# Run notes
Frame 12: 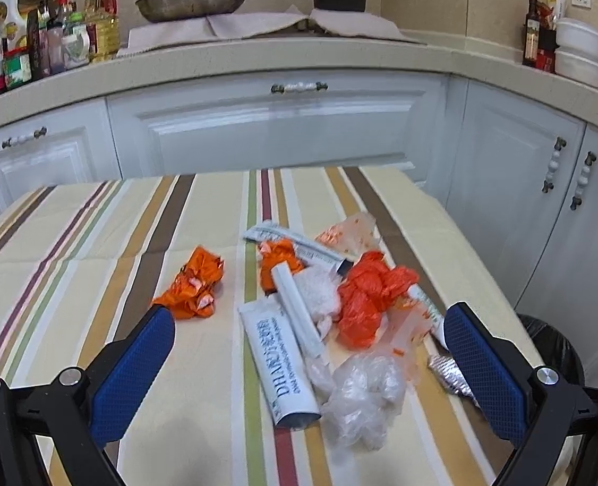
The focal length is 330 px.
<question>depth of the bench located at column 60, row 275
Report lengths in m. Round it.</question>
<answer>around 0.33 m</answer>
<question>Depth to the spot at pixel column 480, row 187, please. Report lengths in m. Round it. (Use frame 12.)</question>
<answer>around 0.72 m</answer>
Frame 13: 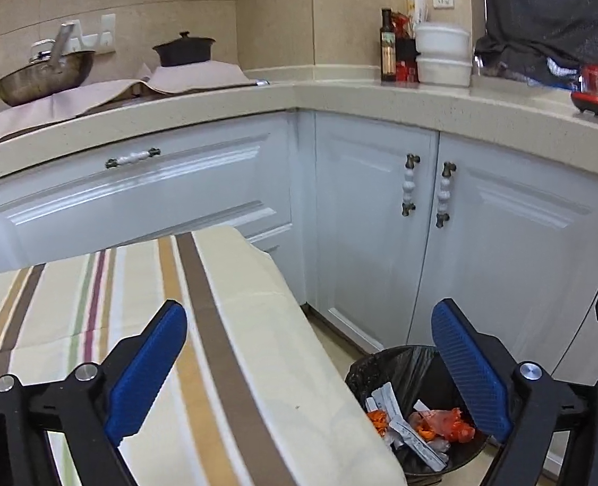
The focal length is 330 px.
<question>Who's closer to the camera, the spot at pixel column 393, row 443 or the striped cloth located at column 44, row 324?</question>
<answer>the striped cloth located at column 44, row 324</answer>
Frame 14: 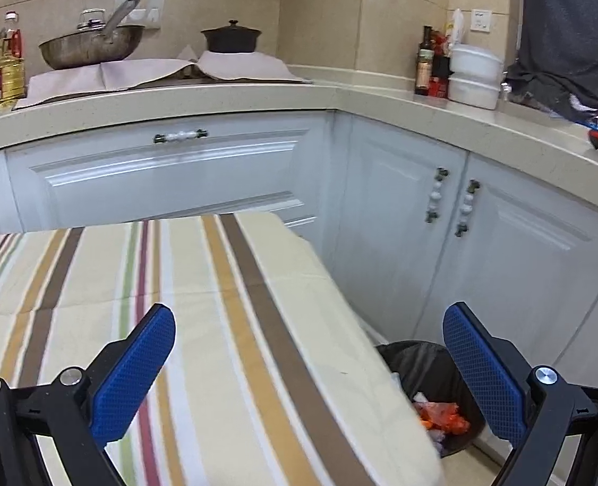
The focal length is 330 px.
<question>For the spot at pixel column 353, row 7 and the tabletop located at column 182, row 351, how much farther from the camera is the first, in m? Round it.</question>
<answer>around 0.47 m</answer>
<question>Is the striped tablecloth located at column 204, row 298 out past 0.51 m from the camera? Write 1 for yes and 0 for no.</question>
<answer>0</answer>
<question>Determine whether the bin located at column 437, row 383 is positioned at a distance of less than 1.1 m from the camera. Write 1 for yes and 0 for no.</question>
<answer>1</answer>
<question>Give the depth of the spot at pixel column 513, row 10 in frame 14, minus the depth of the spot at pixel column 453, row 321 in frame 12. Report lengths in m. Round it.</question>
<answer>0.64 m</answer>
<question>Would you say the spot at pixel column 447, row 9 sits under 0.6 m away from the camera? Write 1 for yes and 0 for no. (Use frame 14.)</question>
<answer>0</answer>
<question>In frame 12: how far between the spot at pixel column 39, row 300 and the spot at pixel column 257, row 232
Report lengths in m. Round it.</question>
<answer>around 0.28 m</answer>
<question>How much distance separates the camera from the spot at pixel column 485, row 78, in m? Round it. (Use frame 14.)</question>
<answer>around 0.79 m</answer>
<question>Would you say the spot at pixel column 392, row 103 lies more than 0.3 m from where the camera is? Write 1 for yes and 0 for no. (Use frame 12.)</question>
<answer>1</answer>
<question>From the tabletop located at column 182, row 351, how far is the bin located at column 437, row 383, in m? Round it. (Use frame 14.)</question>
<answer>around 0.54 m</answer>
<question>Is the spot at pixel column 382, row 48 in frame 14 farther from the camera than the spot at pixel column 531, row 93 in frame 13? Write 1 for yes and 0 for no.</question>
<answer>1</answer>
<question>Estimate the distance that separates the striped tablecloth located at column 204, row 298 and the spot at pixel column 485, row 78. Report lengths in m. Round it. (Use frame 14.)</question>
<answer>around 0.98 m</answer>
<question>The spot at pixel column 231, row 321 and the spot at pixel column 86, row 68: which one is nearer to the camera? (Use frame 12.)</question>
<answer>the spot at pixel column 231, row 321</answer>
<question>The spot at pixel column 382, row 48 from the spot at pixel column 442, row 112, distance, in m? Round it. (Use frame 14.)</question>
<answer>around 0.50 m</answer>
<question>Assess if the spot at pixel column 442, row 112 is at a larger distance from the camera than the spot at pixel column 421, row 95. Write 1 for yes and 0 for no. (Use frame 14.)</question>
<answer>0</answer>
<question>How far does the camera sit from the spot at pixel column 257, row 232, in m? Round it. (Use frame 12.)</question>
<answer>around 0.38 m</answer>
